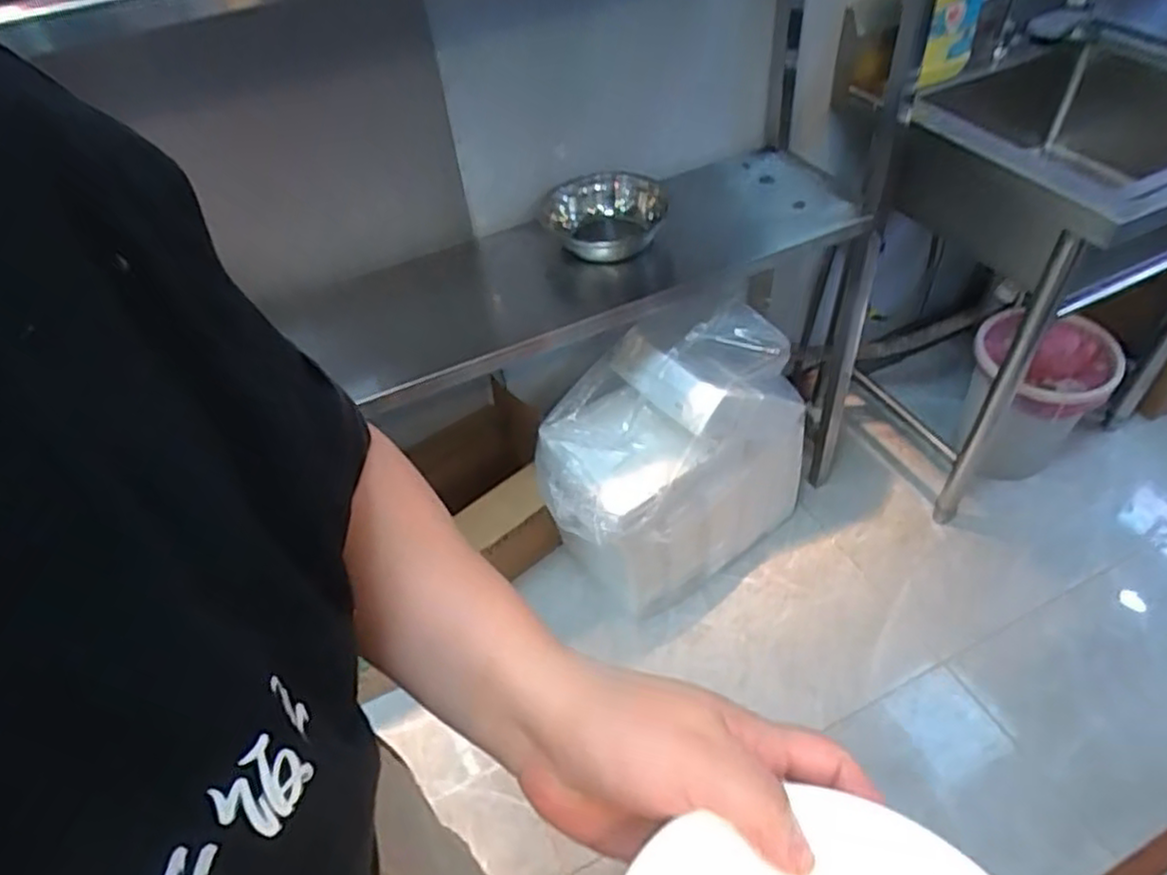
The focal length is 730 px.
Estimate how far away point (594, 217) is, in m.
1.106
